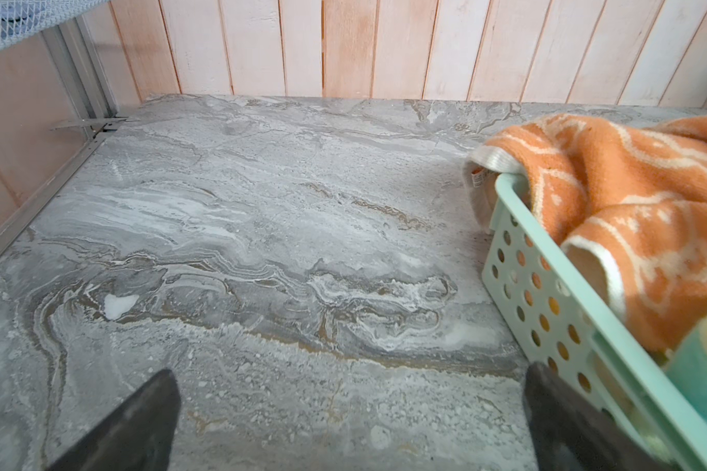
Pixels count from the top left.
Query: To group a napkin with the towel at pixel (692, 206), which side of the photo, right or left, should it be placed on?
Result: Right
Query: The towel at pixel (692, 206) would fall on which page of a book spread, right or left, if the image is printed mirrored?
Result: Left
